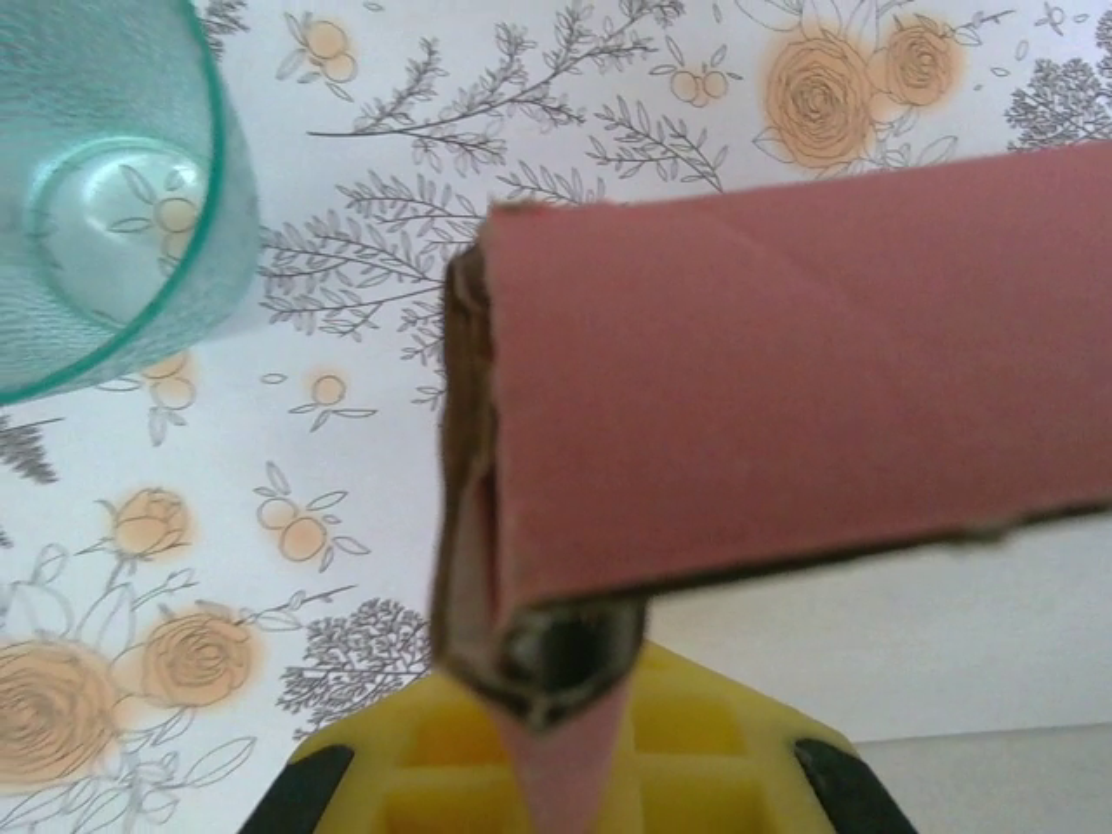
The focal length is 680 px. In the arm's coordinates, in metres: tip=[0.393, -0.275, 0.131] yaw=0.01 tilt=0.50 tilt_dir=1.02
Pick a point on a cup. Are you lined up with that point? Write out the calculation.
Cup: pixel (129, 198)
Going straight down, the gripper lands at: (465, 524)
Error right in the picture ≈ -0.085 m
Error up in the picture ≈ 0.089 m
Picture right, in the arm's axes = (cos(yaw), sin(yaw)) = (cos(0.01), sin(0.01)) = (1.000, 0.010)
Picture up, in the arm's axes = (-sin(yaw), cos(yaw)) = (-0.010, 1.000)
Move = error right * picture right + error up * picture up = -0.085 * (1.000, 0.010) + 0.089 * (-0.010, 1.000) = (-0.086, 0.088) m
New position = tip + move = (0.393, -0.275) + (-0.086, 0.088) = (0.307, -0.187) m
Length of the move = sqrt((-0.086)^2 + 0.088^2) = 0.123 m
Lined up (within 0.02 m)? 0.123 >= 0.02, so no
